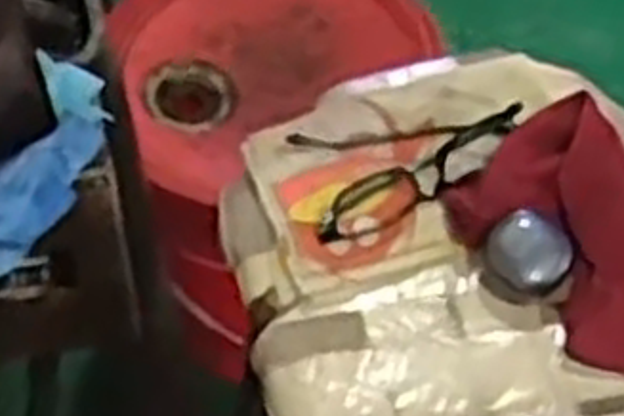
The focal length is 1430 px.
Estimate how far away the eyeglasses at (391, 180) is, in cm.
77.9
